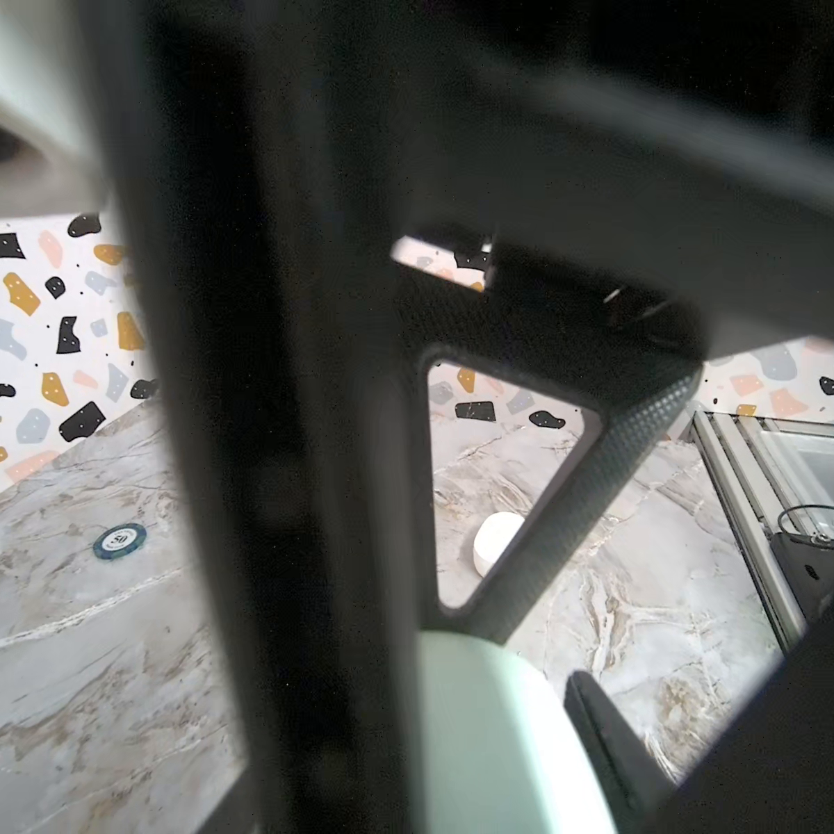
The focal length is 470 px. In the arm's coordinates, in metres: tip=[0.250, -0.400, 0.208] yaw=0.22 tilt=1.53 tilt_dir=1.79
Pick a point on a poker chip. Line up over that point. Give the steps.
Poker chip: pixel (124, 536)
Spot straight below the gripper: below the image
Error right in the image ≈ -0.289 m
Error up in the image ≈ 0.272 m
Image right, in the arm's axes = (cos(yaw), sin(yaw)) = (cos(0.22), sin(0.22)) = (0.976, 0.218)
Image up, in the arm's axes = (-sin(yaw), cos(yaw)) = (-0.218, 0.976)
Move = error right · image right + error up · image up = -0.289 · (0.976, 0.218) + 0.272 · (-0.218, 0.976) = (-0.341, 0.202) m
Goal = tip + move = (0.250, -0.400) + (-0.341, 0.202) = (-0.091, -0.198) m
Length of the move = √((-0.341)² + 0.202²) = 0.396 m
Lined up already (within 0.02 m)? 0.396 ≥ 0.02, so no
